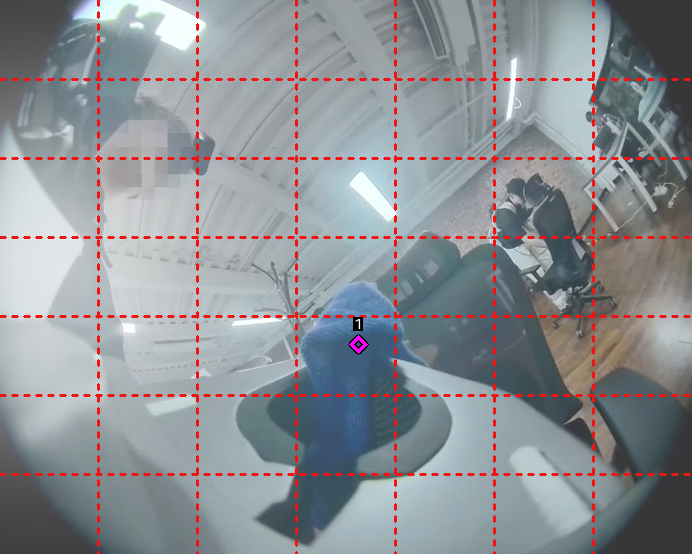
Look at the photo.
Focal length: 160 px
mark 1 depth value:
8 cm.
